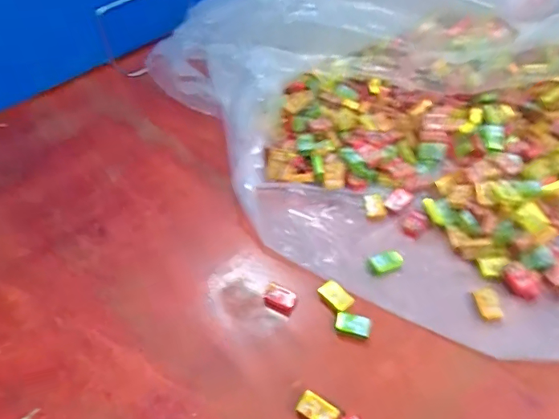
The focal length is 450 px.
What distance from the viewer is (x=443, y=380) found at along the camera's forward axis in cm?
33.7

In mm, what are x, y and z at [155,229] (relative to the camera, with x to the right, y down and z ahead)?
(-120, 20, 438)

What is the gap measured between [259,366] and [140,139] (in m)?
0.307

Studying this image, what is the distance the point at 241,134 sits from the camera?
473 mm

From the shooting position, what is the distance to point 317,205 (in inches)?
17.66

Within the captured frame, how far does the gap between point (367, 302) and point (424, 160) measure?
16.9 cm

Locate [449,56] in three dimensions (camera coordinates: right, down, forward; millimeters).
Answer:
(196, -176, 521)

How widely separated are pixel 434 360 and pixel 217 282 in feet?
0.611

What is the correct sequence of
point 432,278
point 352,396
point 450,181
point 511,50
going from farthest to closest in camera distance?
1. point 511,50
2. point 450,181
3. point 432,278
4. point 352,396

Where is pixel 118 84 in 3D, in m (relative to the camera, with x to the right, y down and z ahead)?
(-0.215, -0.166, 0.603)

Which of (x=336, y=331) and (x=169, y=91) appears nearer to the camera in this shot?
(x=336, y=331)

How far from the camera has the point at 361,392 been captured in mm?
333

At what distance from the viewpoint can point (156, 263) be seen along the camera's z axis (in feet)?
1.349

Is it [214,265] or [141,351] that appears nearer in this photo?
[141,351]

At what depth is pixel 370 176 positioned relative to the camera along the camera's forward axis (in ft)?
1.499

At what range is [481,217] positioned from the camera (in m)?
0.421

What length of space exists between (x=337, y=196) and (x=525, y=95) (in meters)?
0.258

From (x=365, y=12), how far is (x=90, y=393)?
0.424m

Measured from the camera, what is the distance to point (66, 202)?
1.539 feet

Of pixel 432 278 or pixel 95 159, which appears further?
pixel 95 159

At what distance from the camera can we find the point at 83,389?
0.335 m

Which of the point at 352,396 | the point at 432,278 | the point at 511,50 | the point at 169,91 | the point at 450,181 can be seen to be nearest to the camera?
the point at 352,396

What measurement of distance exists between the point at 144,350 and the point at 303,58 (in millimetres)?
320
